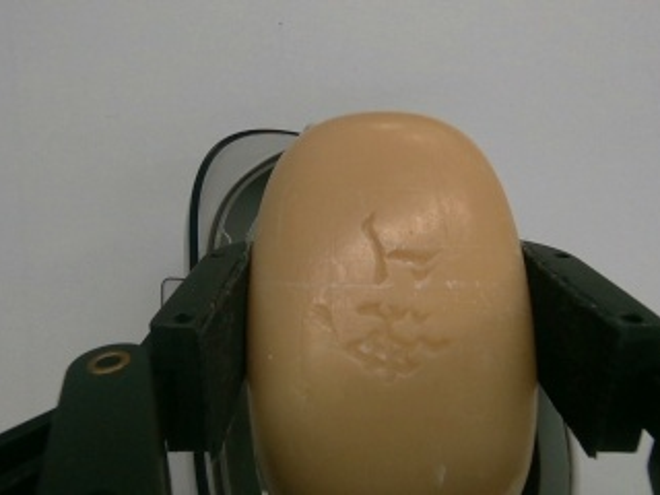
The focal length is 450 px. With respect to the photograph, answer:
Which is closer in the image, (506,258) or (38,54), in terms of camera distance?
(506,258)

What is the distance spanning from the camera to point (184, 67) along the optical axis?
21.7cm

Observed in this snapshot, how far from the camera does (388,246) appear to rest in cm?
7.9

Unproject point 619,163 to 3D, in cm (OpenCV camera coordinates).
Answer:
(13.3, -3.8, 20.2)

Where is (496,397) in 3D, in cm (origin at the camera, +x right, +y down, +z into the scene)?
(2.8, 2.5, 7.4)

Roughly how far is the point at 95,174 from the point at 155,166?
24 mm

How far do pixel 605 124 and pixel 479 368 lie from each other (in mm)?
192

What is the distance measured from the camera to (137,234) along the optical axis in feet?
0.58

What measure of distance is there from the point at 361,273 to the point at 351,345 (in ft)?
0.04

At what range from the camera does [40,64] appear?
214 mm

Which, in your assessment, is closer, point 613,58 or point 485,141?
point 485,141

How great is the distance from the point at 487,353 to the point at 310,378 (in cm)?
3.0

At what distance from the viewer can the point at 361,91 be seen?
21.5 cm

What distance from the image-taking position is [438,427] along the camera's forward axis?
7.1cm

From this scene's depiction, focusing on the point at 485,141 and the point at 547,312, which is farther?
the point at 485,141

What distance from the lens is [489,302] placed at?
0.256 feet

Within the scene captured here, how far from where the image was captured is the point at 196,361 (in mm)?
66
